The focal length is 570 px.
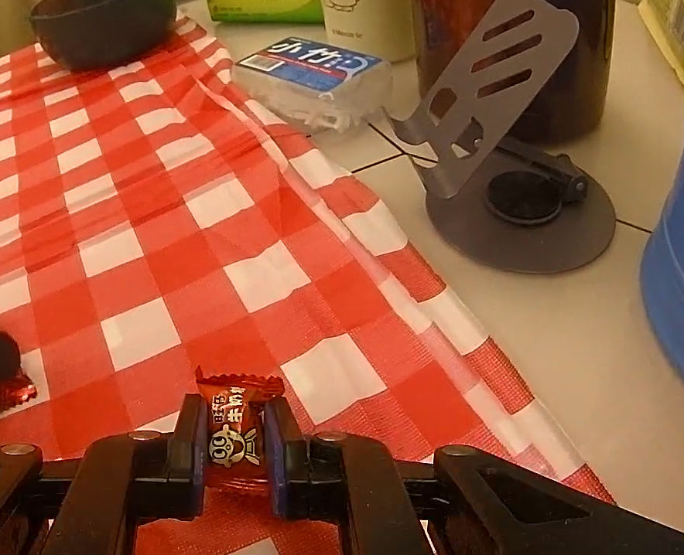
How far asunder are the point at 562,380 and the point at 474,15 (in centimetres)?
17.9

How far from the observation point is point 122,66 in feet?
1.39

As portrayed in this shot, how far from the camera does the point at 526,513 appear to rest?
0.257ft

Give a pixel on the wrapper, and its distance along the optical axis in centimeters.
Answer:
(234,437), 12.5 centimeters

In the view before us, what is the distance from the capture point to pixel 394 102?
33.1 centimetres

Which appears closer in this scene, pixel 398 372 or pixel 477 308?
pixel 398 372

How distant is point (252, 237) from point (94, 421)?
0.338ft

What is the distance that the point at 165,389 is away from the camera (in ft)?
0.64

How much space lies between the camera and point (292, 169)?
0.887 ft

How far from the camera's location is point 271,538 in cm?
15.6

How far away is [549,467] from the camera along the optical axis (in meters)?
0.16

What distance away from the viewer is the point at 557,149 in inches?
11.36

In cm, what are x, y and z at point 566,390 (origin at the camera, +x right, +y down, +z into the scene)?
(7.9, 3.8, 18.6)

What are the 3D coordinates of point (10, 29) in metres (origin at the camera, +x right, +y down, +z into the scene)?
(-0.738, -0.580, 1.078)

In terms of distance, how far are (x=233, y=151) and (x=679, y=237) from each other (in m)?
0.21

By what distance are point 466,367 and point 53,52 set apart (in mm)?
413

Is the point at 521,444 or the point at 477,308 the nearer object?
the point at 521,444

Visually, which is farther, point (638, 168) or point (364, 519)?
point (638, 168)

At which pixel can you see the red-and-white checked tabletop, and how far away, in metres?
[82, 217], 0.269 metres
